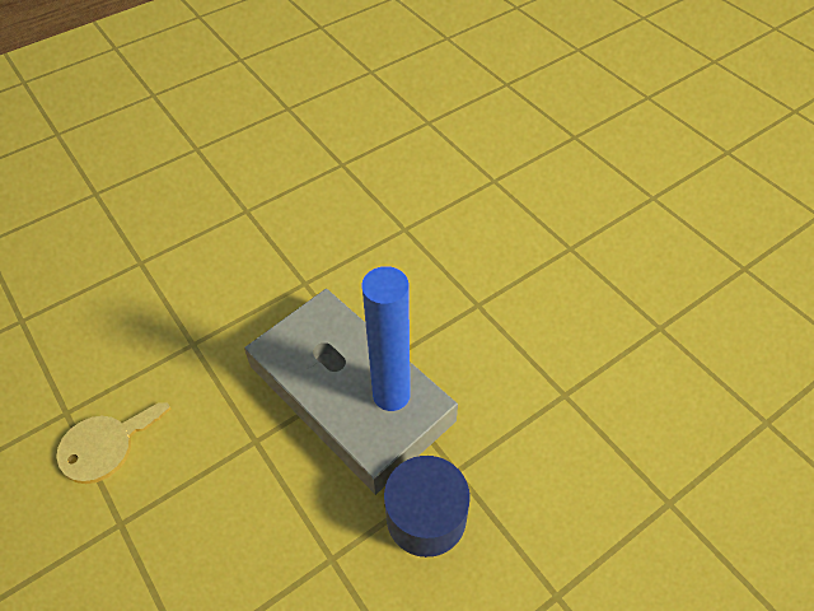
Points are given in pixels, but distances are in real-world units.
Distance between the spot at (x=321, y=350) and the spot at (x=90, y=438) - 10 cm
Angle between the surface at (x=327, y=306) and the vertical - 90 degrees
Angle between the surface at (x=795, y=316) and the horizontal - 0 degrees
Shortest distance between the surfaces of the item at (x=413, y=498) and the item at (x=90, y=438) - 10 cm
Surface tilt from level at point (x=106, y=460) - 0 degrees
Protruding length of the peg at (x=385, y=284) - 7 cm
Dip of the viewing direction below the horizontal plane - 54 degrees
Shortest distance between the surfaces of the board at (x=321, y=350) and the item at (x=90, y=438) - 4 cm
